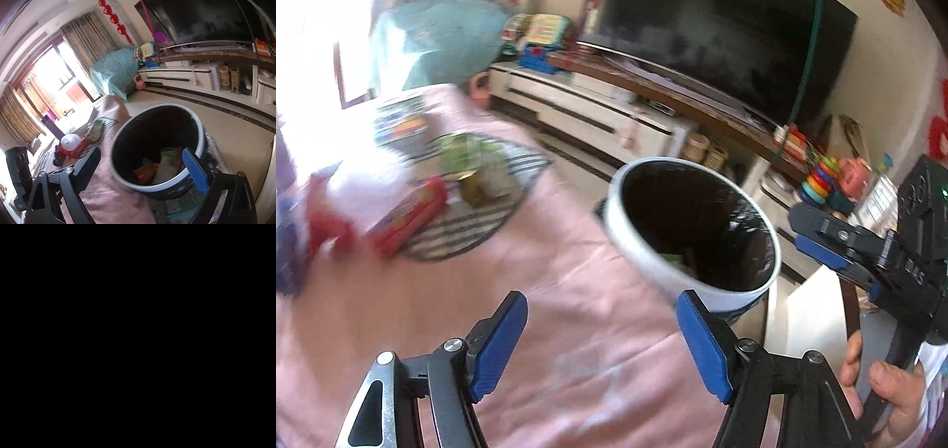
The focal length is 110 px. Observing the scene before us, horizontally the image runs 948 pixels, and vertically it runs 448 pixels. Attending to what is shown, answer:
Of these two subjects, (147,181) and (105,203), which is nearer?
(105,203)

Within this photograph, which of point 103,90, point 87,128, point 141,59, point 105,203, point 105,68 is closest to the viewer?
point 105,203

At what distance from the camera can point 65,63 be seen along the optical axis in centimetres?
194.8

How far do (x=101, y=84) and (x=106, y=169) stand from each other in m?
1.960

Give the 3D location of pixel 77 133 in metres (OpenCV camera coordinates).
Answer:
(-0.290, 0.097, 0.454)

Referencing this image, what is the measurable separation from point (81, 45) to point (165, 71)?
6.764 feet

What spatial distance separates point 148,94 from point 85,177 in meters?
1.524

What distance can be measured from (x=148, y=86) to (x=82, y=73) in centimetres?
163.0

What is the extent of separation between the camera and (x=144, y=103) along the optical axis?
1408mm

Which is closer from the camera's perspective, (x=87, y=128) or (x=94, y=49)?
(x=87, y=128)

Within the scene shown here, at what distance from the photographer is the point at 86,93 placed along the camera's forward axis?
8.054 feet

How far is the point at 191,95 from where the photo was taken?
104.2cm

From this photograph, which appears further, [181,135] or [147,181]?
[181,135]

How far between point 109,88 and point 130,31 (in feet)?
3.426

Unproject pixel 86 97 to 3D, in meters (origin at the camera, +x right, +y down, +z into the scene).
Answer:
(-1.765, -0.495, 3.434)

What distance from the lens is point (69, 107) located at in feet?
11.096

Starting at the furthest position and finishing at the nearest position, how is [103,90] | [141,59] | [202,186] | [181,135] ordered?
[103,90], [141,59], [181,135], [202,186]

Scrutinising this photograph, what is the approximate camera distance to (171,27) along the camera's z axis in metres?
0.837

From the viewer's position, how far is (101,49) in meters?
2.147

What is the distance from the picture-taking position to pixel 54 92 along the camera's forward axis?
2.946 m

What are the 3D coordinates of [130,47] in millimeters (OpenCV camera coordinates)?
(-150, -1185, 1742)

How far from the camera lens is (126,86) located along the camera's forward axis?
1.710 meters

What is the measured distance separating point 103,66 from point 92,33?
112.0cm
